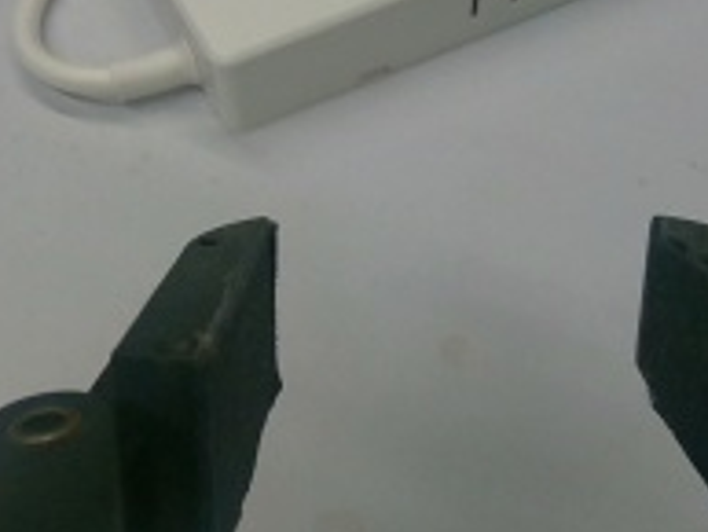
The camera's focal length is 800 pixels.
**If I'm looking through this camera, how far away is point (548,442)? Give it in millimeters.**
156mm

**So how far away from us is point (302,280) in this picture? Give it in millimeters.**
177mm

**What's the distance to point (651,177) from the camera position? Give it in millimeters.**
188mm

